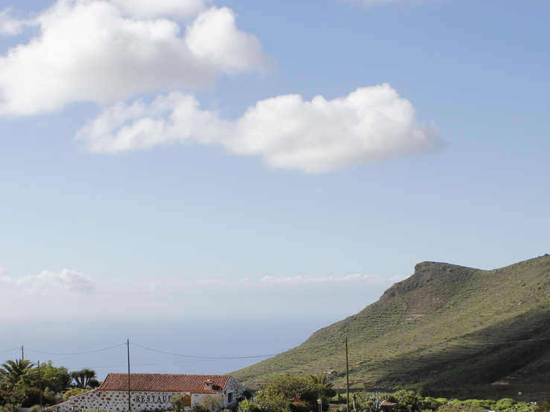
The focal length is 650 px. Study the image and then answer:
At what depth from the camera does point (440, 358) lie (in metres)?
62.2

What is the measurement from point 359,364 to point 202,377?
19372 mm

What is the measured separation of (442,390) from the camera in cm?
4914

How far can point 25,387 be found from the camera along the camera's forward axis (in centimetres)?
4598

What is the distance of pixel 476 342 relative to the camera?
64561 millimetres

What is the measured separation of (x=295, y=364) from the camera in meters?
75.2

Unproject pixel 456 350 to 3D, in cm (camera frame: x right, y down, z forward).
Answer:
(1827, 1457, 6369)

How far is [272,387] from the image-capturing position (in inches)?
1791

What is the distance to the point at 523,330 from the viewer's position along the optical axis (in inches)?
2535

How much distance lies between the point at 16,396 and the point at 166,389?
40.7ft

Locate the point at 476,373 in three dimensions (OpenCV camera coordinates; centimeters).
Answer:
(1775, 1488, 5568)

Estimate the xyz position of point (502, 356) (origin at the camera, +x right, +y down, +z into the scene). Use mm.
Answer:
(21055, 13948, 58422)

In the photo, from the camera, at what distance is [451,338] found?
69015 millimetres

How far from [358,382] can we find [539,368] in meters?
15.4

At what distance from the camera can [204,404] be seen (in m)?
47.5
